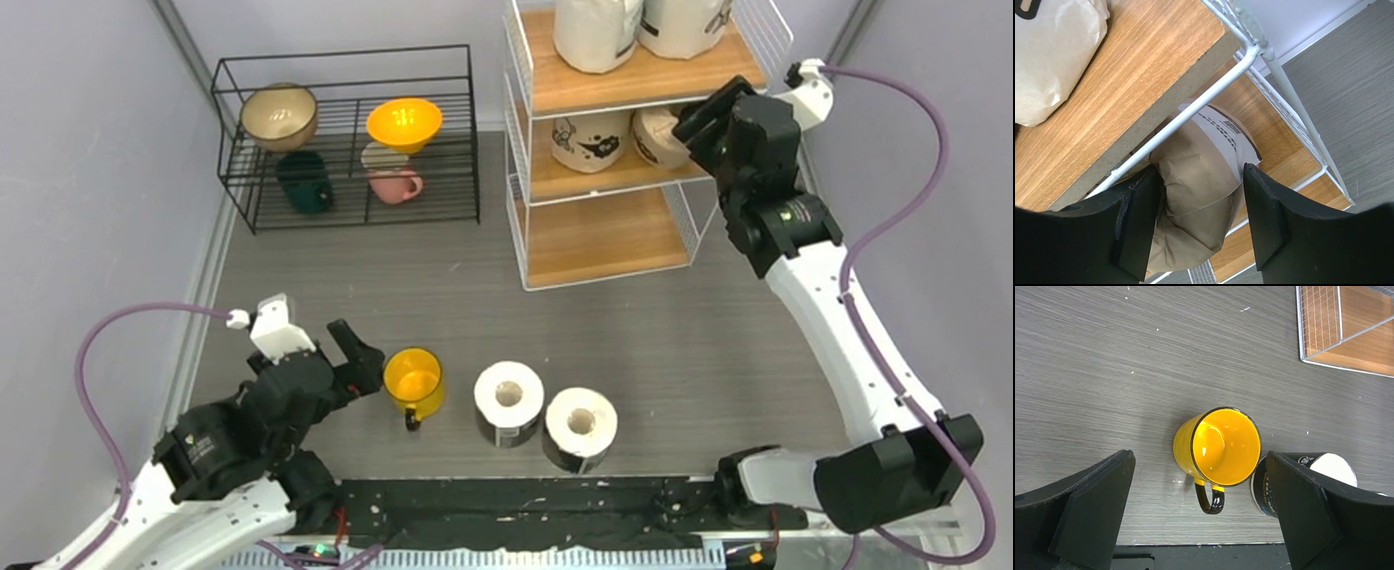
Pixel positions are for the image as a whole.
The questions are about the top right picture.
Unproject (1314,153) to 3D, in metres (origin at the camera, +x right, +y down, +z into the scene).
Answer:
(0.092, 0.010, 0.194)

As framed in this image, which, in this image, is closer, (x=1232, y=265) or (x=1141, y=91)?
(x=1141, y=91)

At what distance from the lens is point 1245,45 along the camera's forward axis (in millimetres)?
65

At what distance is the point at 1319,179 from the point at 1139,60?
1.345 ft

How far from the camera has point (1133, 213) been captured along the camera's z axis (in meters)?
0.093

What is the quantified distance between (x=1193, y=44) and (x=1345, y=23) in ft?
1.867

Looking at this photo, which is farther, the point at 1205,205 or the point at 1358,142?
the point at 1358,142

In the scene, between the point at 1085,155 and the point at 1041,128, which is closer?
the point at 1085,155

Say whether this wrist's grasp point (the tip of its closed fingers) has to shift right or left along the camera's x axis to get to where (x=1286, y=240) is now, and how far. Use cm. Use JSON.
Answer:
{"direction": "right", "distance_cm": 2.8}

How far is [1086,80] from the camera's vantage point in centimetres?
11.0

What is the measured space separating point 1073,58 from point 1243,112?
181mm

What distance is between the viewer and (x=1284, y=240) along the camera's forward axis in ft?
0.238

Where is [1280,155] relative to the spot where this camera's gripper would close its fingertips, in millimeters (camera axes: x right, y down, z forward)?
(72, -5, 65)

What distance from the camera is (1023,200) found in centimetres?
11.2

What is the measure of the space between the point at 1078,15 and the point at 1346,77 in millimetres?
489

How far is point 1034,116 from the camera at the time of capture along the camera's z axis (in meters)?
0.120

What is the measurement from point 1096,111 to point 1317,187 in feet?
1.343

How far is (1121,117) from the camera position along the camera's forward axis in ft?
0.260

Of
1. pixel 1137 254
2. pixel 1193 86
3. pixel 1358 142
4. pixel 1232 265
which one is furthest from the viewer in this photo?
pixel 1232 265

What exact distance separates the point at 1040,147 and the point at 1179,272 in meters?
0.497

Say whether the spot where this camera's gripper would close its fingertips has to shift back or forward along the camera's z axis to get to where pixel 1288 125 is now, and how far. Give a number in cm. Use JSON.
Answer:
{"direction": "forward", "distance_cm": 6.7}

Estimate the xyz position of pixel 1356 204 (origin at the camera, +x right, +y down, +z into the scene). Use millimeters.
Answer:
(248, 102, 377)

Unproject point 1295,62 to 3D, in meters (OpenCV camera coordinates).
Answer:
(0.207, -0.183, 0.530)

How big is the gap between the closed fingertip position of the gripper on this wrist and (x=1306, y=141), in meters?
0.106

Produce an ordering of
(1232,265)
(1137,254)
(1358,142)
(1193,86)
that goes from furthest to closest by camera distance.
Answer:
(1232,265)
(1358,142)
(1137,254)
(1193,86)

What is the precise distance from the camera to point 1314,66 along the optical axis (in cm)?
50.1

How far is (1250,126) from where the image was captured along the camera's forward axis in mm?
243
